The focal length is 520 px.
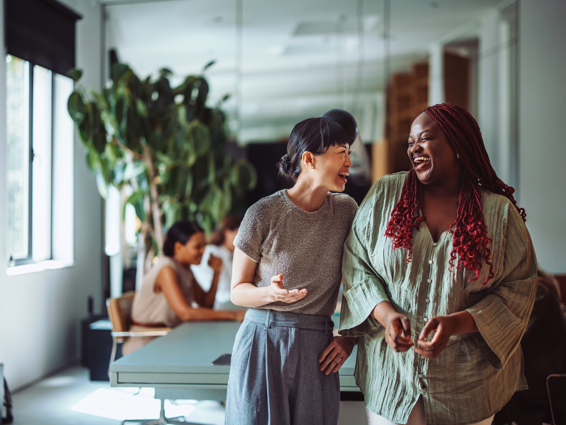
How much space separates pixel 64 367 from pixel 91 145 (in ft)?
6.55

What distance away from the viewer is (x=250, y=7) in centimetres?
568

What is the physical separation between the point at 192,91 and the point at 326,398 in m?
3.50

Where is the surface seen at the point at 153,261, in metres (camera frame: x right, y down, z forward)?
(-1.16, 0.44, 4.72)

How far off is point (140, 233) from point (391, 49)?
3.37m

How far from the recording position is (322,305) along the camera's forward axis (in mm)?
1502

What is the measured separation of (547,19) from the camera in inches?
229

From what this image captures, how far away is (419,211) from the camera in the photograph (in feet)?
4.45

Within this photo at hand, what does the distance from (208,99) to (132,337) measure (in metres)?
2.93

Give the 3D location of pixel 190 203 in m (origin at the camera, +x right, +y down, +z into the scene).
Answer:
(-0.83, -0.08, 4.69)

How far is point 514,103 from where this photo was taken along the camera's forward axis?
5885mm

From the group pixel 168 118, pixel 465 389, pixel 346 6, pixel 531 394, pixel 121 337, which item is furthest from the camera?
pixel 346 6

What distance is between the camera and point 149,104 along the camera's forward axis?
4.31 meters

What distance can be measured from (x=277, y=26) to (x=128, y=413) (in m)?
4.22

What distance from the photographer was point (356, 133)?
2.37 m

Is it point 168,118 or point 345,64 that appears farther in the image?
point 345,64

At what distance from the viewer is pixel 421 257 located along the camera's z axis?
1.31 metres

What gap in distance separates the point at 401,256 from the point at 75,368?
415cm

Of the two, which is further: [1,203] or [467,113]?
[1,203]

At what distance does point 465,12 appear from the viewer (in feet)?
18.7

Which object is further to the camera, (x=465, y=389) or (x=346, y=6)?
(x=346, y=6)

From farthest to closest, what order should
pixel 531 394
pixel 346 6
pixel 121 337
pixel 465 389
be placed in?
pixel 346 6 > pixel 121 337 > pixel 531 394 > pixel 465 389

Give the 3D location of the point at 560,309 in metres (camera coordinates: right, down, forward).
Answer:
(1.23, 0.43, 2.28)
